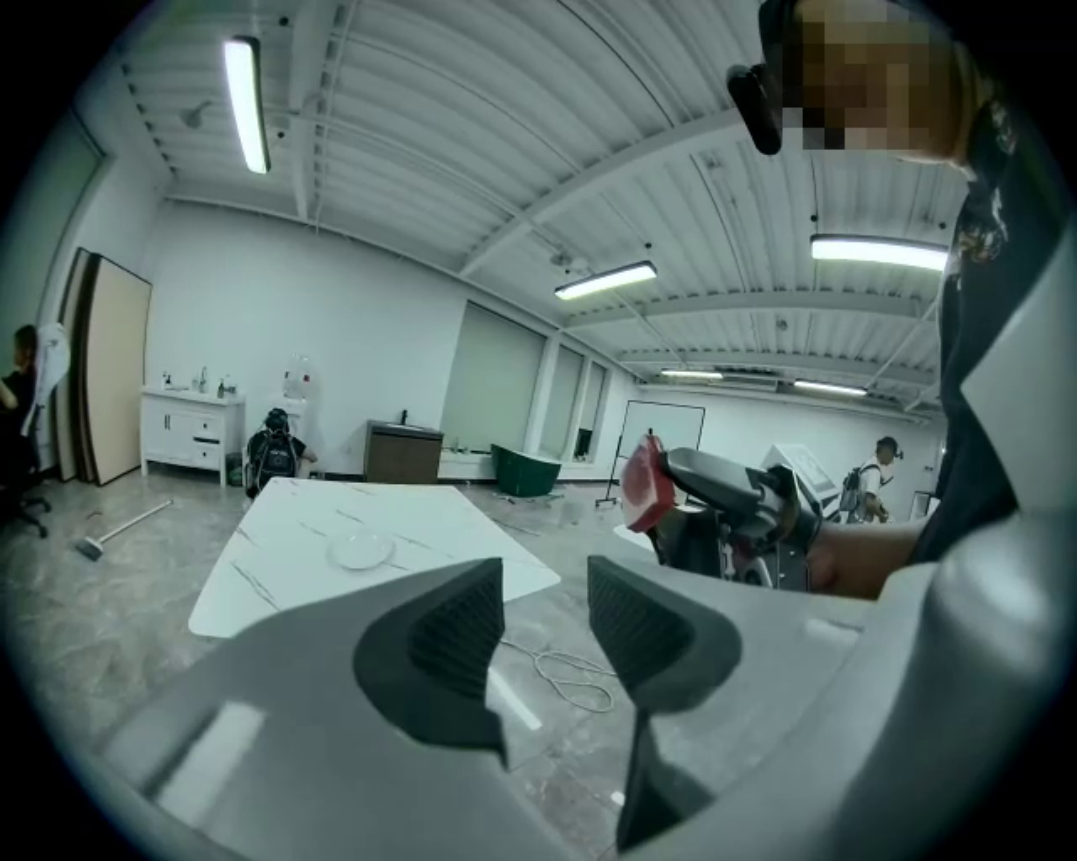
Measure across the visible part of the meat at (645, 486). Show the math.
Real size ≈ 6.7 cm
Edges: (636, 445), (654, 524)
Apparent size = sqrt((654 - 636)^2 + (524 - 445)^2) = 81 px
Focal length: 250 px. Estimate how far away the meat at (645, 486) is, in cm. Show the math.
Depth = focal length * real size / apparent size = 250 * 6.7 / 81 = 20.7 cm
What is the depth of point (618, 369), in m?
5.141
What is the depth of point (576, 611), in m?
1.418
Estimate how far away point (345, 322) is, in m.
2.289
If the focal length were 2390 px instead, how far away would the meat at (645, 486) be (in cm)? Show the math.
Depth = focal length * real size / apparent size = 2390 * 6.7 / 81 = 197.7 cm
